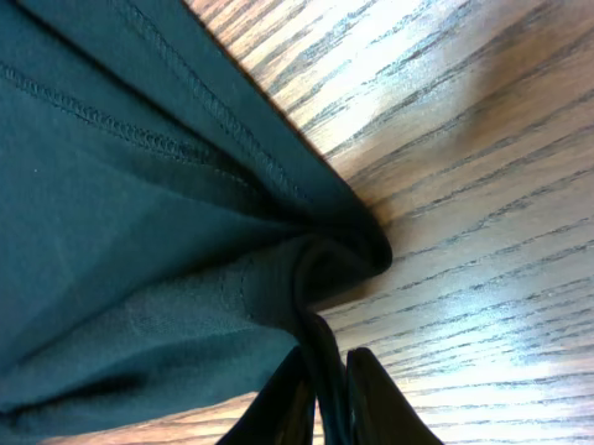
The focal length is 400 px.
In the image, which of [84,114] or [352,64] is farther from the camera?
[84,114]

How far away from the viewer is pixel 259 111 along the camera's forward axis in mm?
123

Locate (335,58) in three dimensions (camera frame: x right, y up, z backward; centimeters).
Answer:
(1.1, 4.5, -11.0)

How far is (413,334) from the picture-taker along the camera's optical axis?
5.43 inches

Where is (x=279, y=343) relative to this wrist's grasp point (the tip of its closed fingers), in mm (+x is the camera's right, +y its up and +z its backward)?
(-14, -12, -60)

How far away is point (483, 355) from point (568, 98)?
3.34 inches

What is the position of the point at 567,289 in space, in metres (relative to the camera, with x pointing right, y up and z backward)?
(0.079, -0.020, -0.111)

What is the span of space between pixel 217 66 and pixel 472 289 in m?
0.105

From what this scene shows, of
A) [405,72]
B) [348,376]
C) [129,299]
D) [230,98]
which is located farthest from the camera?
[129,299]

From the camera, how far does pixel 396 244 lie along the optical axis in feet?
0.414

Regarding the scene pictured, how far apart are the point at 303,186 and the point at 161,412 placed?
0.148 meters

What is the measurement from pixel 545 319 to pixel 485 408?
0.044 metres

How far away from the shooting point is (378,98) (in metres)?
0.110

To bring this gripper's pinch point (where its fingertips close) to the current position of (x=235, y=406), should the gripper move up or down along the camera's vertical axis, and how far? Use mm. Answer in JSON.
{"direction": "down", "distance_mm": 52}

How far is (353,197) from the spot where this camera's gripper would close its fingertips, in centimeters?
5.2

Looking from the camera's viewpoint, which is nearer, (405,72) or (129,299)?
(405,72)

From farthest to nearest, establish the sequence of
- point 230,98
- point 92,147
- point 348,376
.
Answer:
point 92,147
point 230,98
point 348,376

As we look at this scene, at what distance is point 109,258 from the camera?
0.572 ft

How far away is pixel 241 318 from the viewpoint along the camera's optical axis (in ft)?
0.472

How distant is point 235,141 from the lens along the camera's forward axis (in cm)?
12.9

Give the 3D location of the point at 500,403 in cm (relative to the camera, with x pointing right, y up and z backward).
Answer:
(7.2, -6.4, -13.6)

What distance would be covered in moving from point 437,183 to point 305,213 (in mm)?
42

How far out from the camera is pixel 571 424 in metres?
0.128

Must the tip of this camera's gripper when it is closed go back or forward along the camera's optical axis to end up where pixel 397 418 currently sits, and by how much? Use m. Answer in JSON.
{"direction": "back", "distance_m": 0.036}

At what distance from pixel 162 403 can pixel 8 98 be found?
0.146 metres

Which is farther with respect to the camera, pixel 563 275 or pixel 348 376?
pixel 563 275

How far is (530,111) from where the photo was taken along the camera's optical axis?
0.097 m
